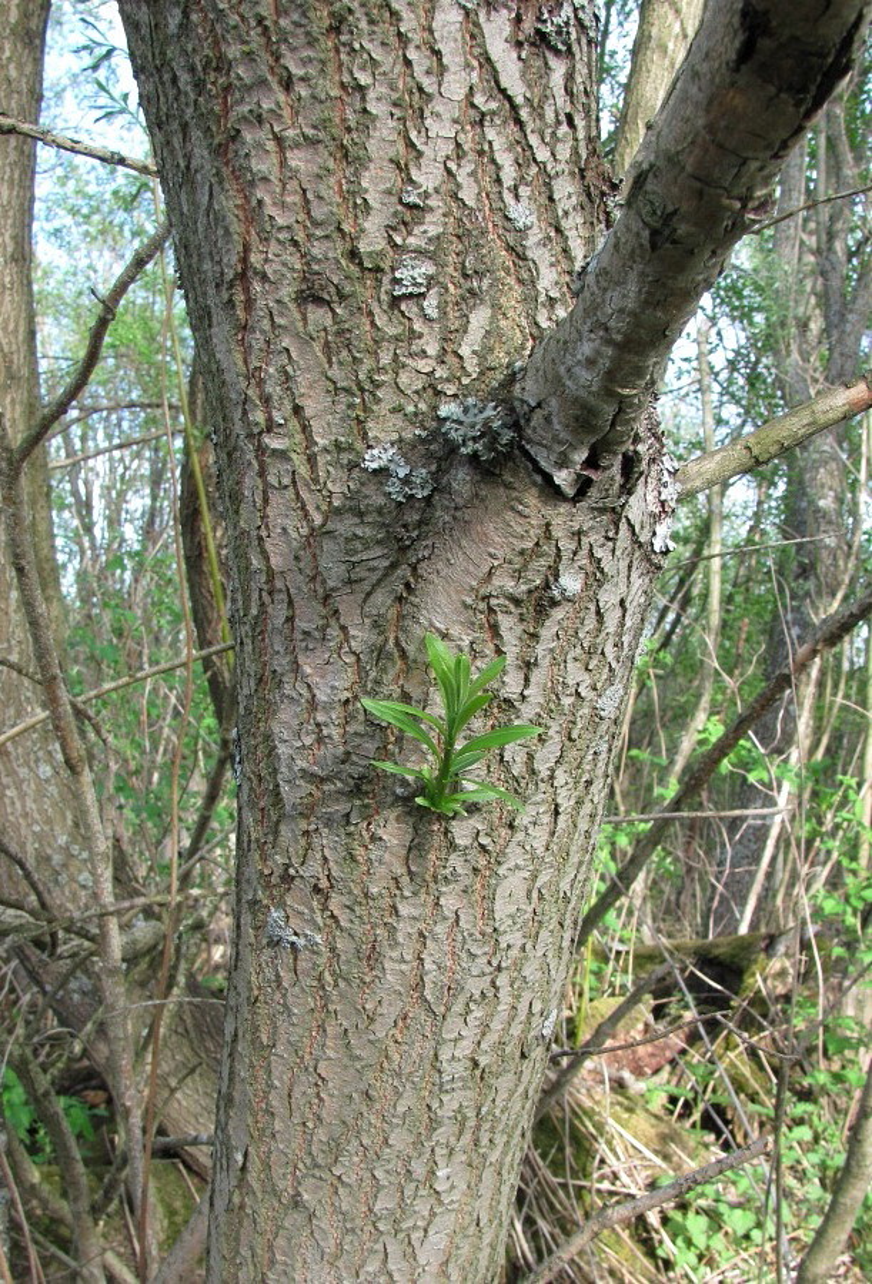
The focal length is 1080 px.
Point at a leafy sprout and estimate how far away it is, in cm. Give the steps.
Pixel: (448, 732)
Endpoints: (438, 638), (461, 815)
Apparent size = √((461 − 438)² + (815 − 638)²) = 178 px
Actual size ≈ 10.7 cm
Depth = focal length × actual size / apparent size = 1080 × 10.7 / 178 = 64.9 cm
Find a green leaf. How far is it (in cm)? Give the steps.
Pixel: (410, 712)
Endpoints: (361, 701), (444, 725)
Apparent size = √((444 − 361)² + (725 − 701)²) = 86 px
Actual size ≈ 5.1 cm
Depth = focal length × actual size / apparent size = 1080 × 5.1 / 86 = 64.0 cm
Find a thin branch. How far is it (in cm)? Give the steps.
Pixel: (93, 345)
Endpoints: (16, 471), (164, 223)
Apparent size = √((164 − 16)² + (471 − 223)²) = 289 px
Actual size ≈ 22.0 cm
Depth = focal length × actual size / apparent size = 1080 × 22.0 / 289 = 82.2 cm
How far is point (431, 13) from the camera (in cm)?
62.8
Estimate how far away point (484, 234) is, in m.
0.650
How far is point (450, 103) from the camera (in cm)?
63.6
